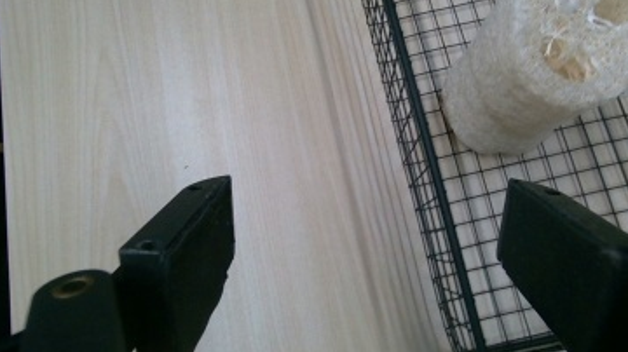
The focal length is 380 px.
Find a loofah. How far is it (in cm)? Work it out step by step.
Pixel: (543, 58)
Opposite edges: (488, 14), (604, 104)
Span in pixels = sqrt((604 - 488)**2 + (104 - 14)**2) = 147 px
Actual span ~ 5.8 cm
Distance = focal length * actual span / span in pixels = 380 * 5.8 / 147 = 15.0 cm
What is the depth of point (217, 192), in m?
0.088
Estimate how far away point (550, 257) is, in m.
0.079
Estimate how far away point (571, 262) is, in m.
0.073
